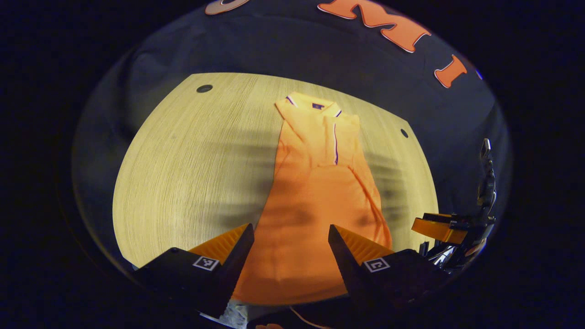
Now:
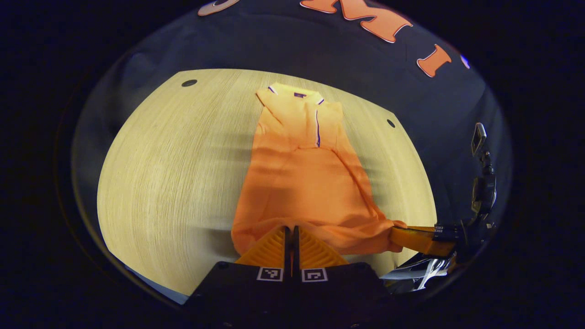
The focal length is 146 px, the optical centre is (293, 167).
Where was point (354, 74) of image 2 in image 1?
[371, 82]
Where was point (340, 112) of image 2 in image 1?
[357, 125]
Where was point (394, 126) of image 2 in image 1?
[407, 136]
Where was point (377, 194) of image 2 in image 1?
[386, 207]
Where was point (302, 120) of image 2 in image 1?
[321, 135]
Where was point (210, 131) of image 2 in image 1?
[232, 146]
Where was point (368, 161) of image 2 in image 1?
[380, 176]
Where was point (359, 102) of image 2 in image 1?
[374, 111]
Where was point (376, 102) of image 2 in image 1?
[391, 110]
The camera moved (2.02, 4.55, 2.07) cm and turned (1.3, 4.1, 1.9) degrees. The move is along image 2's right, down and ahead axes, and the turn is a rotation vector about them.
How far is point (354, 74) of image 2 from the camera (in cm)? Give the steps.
In image 1: (371, 82)
Lens distortion: too large to triangulate
Estimated depth ≈ 44.2 cm
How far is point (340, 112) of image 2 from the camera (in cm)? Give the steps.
In image 1: (357, 125)
Lens distortion: too large to triangulate
Estimated depth ≈ 42.5 cm
